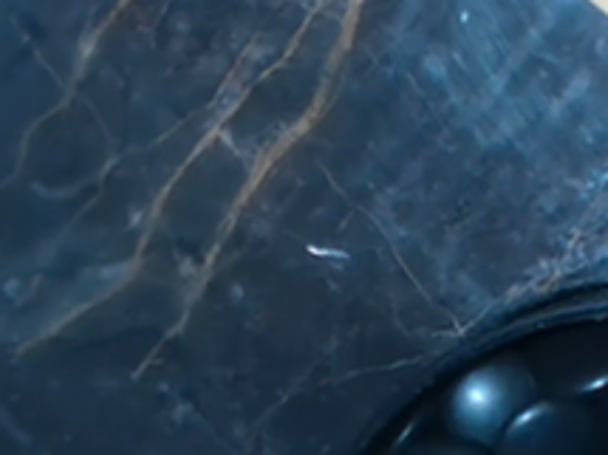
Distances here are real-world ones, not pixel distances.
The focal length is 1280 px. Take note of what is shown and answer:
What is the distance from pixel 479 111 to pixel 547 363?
0.213 feet

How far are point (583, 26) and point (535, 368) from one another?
0.075 metres

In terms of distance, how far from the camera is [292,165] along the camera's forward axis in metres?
0.274

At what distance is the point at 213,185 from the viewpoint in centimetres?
28.1

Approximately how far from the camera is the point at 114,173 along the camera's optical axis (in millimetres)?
288

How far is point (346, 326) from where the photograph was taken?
0.273 meters

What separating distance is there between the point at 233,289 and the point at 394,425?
7.0 cm

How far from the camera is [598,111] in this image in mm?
252

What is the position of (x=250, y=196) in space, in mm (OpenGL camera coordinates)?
(-11, 7, -278)

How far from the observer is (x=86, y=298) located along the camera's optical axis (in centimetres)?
29.3

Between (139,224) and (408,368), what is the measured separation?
6.8 centimetres

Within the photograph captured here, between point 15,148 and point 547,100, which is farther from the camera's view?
point 15,148

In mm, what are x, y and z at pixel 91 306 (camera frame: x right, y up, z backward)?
(-47, -18, -293)

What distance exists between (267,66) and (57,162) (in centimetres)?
5.3

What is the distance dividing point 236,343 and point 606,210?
8.6cm

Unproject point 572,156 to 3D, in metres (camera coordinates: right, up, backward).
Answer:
(0.054, 0.014, -0.254)

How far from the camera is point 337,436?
0.276 m

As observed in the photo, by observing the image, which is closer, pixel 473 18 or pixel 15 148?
pixel 473 18

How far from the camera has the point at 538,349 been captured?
0.708 feet

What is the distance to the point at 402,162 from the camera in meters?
0.266
